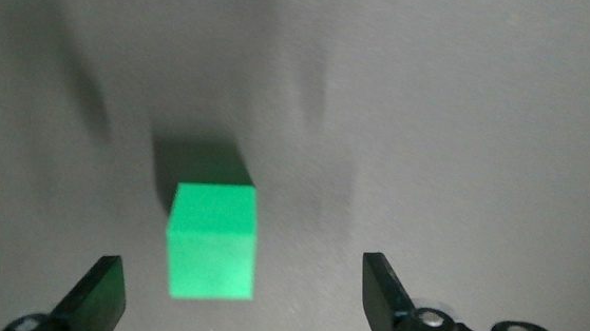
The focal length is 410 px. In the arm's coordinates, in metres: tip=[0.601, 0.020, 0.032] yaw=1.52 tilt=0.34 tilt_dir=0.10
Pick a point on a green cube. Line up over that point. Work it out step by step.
Green cube: at (211, 232)
Where the gripper would land: (244, 271)
Offset right in the picture ≈ -0.013 m
Offset up in the picture ≈ 0.019 m
Picture right, in the arm's axes = (cos(yaw), sin(yaw)) = (cos(1.52), sin(1.52)) = (0.051, 0.999)
Picture up, in the arm's axes = (-sin(yaw), cos(yaw)) = (-0.999, 0.051)
Move = offset right × picture right + offset up × picture up = -0.013 × (0.051, 0.999) + 0.019 × (-0.999, 0.051) = (-0.020, -0.012) m
Target = tip + move = (0.601, 0.020) + (-0.020, -0.012) = (0.581, 0.008) m
Distance to move = √((-0.020)² + (-0.012)²) = 0.023 m
Lined up to begin with (within 0.02 m)? 0.023 ≥ 0.02, so no
